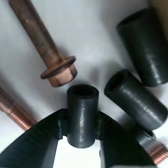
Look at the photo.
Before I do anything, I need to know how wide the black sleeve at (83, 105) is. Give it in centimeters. ~1.7 cm.
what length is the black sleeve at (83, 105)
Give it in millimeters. ~38 mm.
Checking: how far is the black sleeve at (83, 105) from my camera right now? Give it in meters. ~0.101 m.
